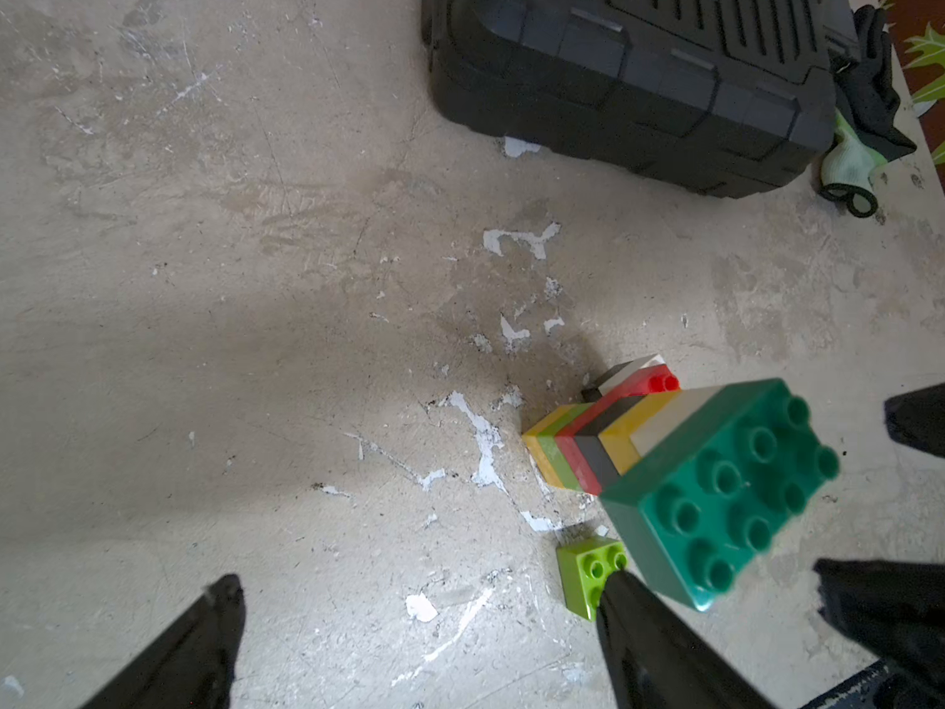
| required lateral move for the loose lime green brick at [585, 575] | right |
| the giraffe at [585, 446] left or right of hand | right |
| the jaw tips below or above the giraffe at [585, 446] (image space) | below |
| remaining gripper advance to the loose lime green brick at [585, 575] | 0.09 meters |
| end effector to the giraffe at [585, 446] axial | 0.08 meters |
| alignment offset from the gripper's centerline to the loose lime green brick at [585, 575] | right: 0.08 meters and down: 0.11 meters |
